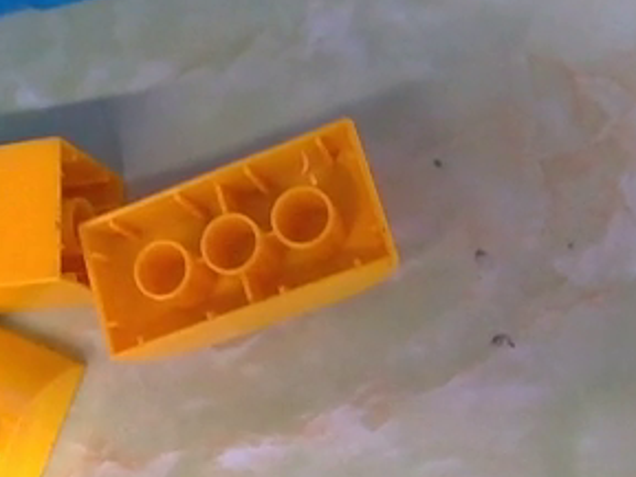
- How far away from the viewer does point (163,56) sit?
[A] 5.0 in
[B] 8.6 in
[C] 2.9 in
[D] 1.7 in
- B
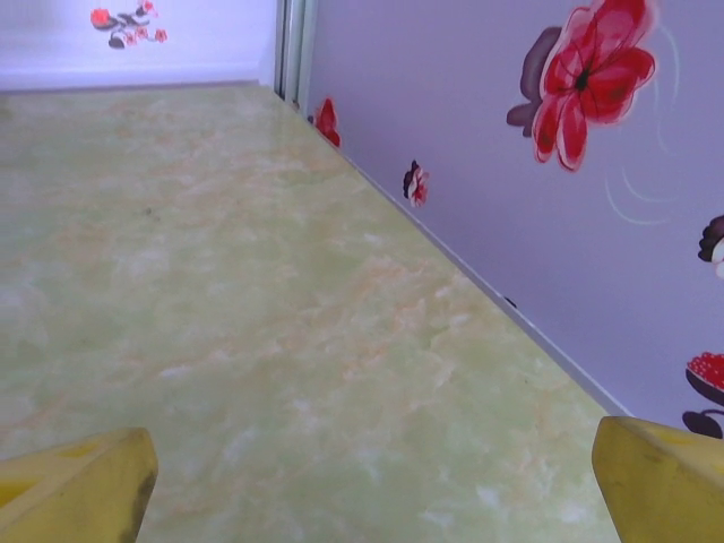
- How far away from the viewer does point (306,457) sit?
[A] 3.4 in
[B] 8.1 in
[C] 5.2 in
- B
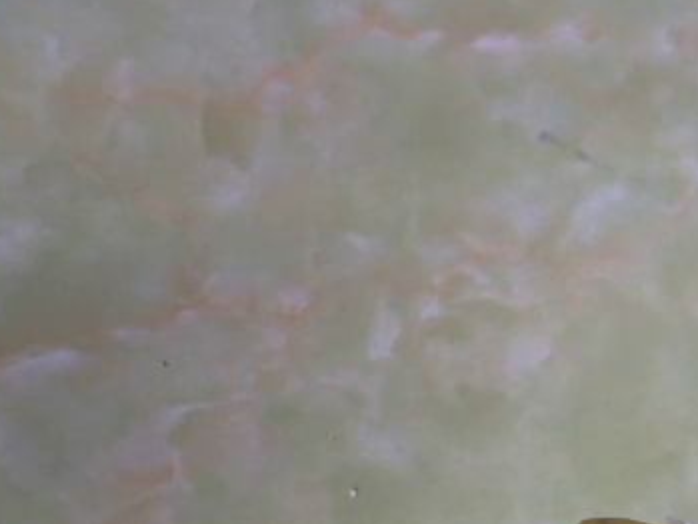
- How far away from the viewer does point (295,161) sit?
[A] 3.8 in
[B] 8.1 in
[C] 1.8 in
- B
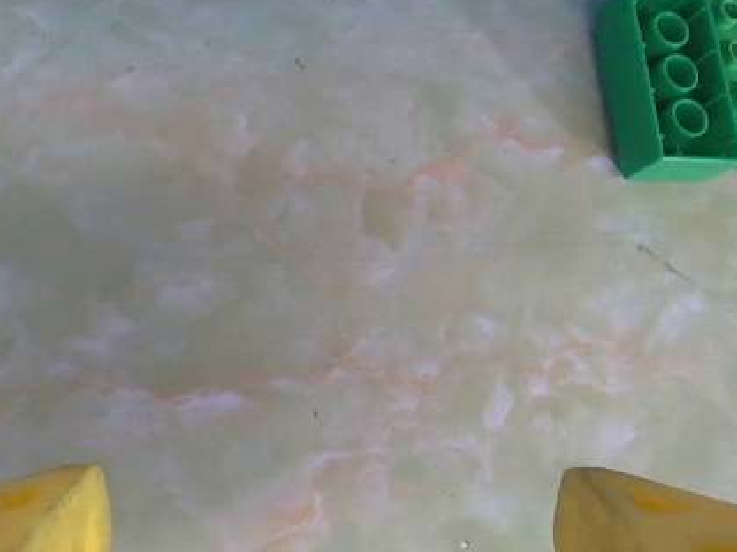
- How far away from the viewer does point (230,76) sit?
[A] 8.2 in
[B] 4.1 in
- A
